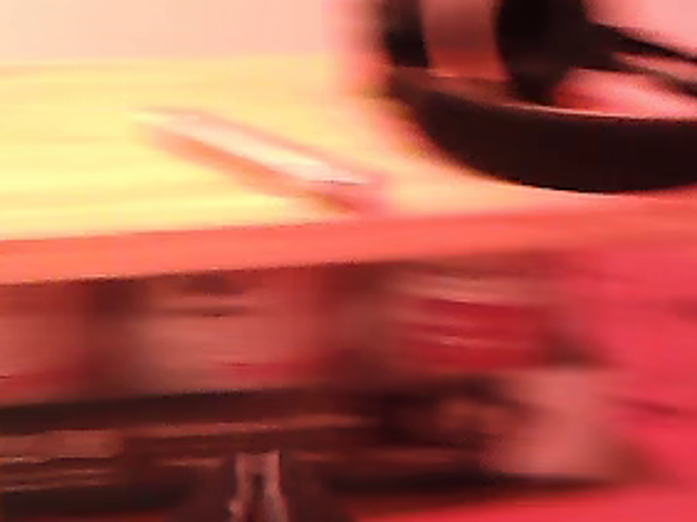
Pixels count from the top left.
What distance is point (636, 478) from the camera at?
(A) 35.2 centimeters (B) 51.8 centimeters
(B)

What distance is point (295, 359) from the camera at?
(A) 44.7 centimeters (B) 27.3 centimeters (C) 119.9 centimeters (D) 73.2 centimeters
(A)

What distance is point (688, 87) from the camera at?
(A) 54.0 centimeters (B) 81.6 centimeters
(A)

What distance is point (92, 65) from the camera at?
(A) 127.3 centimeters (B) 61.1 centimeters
(B)

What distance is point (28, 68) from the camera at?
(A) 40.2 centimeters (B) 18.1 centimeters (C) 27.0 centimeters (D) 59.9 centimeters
(D)

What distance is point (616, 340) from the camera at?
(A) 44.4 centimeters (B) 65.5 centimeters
(B)

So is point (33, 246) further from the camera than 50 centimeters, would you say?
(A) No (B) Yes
(A)

